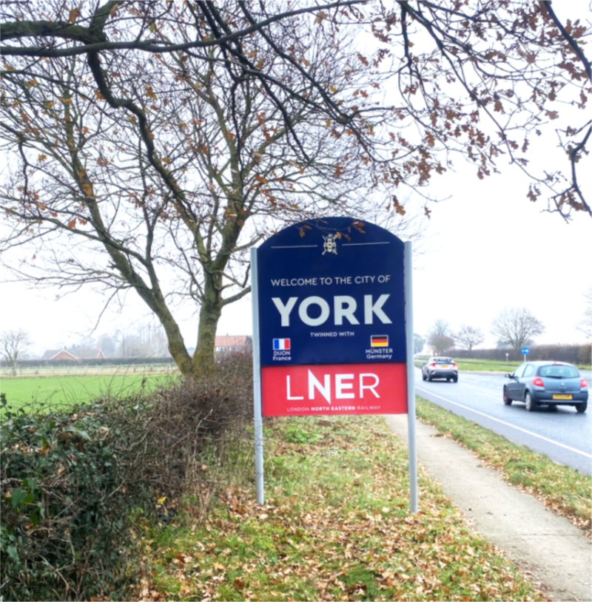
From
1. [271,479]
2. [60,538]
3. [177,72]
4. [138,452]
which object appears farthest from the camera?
[271,479]

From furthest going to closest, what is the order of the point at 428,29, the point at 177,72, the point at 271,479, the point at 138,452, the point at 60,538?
the point at 271,479, the point at 177,72, the point at 428,29, the point at 138,452, the point at 60,538

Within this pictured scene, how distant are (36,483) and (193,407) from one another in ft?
9.77

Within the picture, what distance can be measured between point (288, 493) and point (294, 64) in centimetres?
419

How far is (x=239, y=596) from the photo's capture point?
174 inches

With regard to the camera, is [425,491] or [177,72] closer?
[177,72]

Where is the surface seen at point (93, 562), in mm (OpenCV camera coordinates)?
(-1199, 1549, 3920)

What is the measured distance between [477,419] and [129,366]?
42.3 feet

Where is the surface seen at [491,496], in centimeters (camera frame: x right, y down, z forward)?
(225, 225, 762)

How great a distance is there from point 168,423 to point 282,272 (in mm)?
2033

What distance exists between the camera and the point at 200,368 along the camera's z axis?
1145 centimetres

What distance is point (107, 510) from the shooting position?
3967mm

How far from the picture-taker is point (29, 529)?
3.40 meters

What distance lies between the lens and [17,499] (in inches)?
119

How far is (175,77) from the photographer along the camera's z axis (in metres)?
6.20

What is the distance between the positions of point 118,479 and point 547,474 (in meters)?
6.49

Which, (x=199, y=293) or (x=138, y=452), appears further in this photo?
(x=199, y=293)

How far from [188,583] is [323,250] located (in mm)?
3322

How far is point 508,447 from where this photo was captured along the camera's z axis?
11359 millimetres

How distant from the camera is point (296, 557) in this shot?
5121mm

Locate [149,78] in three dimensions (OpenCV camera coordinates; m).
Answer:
(-1.41, -2.14, 6.38)

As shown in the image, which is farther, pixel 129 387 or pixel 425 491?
pixel 425 491

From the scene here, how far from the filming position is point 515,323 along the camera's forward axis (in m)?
24.2
